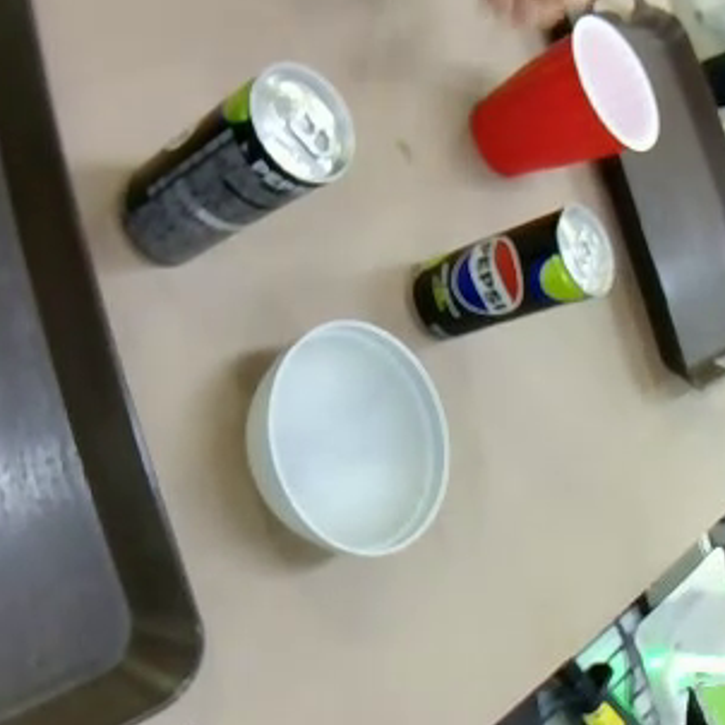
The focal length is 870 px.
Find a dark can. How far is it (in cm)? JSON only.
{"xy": [279, 138], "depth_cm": 32.7}
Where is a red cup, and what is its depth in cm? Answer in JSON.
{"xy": [579, 106], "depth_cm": 53.2}
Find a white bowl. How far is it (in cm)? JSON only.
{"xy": [349, 426], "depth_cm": 47.1}
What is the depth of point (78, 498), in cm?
37.2
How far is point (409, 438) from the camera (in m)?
0.48
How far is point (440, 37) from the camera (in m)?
0.62
